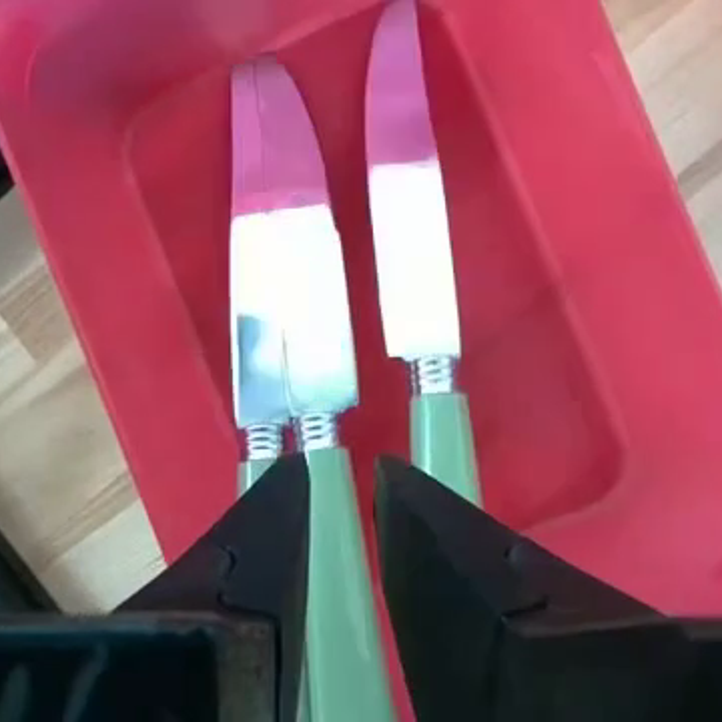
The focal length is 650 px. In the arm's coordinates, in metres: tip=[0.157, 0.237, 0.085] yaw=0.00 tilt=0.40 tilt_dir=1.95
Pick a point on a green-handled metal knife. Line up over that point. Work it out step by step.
Green-handled metal knife: pixel (313, 382)
Going straight down, the gripper lands at: (354, 455)
Offset right in the picture: about -0.010 m
Offset up in the picture: about 0.016 m
Picture right, in the arm's axes = (cos(yaw), sin(yaw)) = (cos(0.00), sin(0.00)) = (1.000, 0.000)
Picture up, in the arm's axes = (-sin(yaw), cos(yaw)) = (0.000, 1.000)
Move = offset right * picture right + offset up * picture up = -0.010 * (1.000, 0.000) + 0.016 * (0.000, 1.000) = (-0.010, 0.016) m
Target = tip + move = (0.157, 0.237) + (-0.010, 0.016) = (0.147, 0.253) m
Distance to move = sqrt((-0.010)^2 + 0.016^2) = 0.019 m
Lined up before the move (within 0.02 m)? 0.019 < 0.02, so yes
